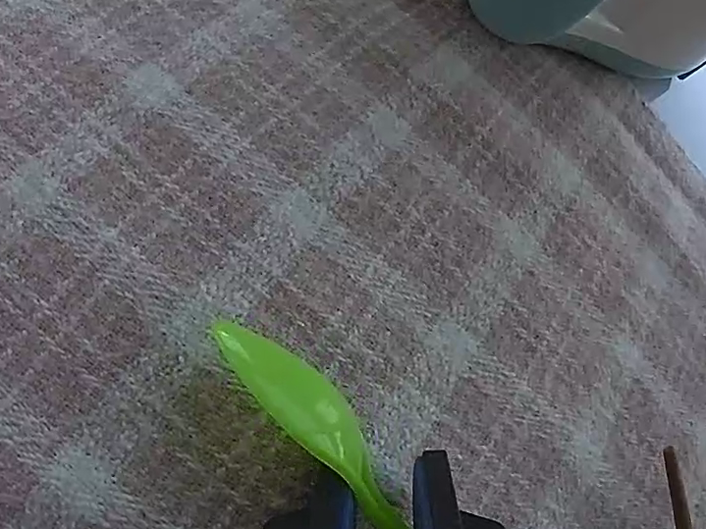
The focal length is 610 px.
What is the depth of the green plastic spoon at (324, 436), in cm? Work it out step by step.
True size ≈ 1.2 cm
Opposite edges: (307, 453), (353, 410)
Apparent size = √((353 - 307)² + (453 - 410)²) = 63 px
Distance = focal length · true size / apparent size = 610 · 1.2 / 63 = 11.6 cm
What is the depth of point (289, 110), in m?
0.146
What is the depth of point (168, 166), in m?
0.128
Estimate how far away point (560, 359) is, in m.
0.162
